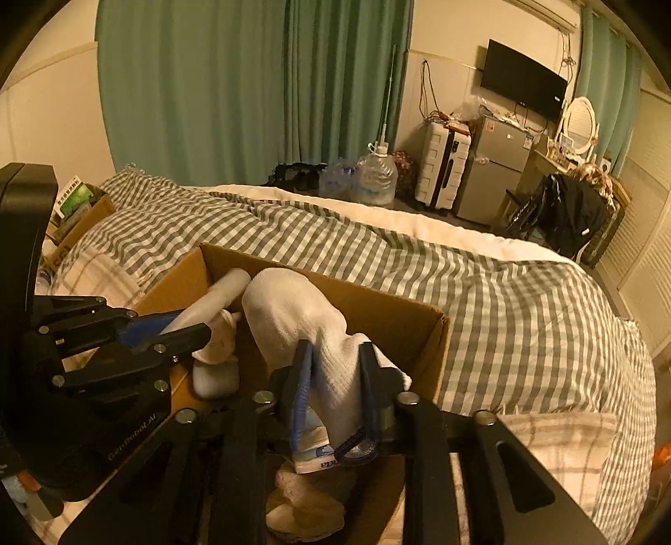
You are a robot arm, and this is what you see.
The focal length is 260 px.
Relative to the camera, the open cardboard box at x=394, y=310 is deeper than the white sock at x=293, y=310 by 1.4 inches.
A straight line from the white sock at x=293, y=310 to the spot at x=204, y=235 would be 9.6 inches long.
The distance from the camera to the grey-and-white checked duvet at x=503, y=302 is 9.7 inches.
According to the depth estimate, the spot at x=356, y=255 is 13.5 inches from the camera.
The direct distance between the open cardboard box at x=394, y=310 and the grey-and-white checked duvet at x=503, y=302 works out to 6.6 inches.
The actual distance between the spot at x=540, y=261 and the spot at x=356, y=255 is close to 11.1 inches.
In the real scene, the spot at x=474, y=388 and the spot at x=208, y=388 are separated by 9.5 inches, point to point.
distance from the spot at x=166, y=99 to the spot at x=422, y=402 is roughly 48.1 inches
